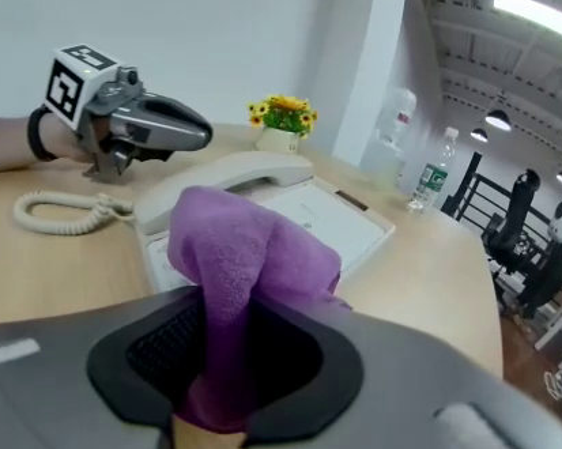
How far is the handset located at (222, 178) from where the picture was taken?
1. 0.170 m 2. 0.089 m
1
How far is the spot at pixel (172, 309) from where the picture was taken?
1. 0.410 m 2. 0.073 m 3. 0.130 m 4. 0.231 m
2
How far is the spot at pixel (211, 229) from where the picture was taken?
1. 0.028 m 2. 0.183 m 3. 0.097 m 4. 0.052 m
3
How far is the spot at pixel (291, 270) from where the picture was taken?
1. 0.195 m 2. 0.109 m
2
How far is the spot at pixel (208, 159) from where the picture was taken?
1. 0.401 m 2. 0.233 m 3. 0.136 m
1
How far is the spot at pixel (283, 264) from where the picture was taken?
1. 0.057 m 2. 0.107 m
2
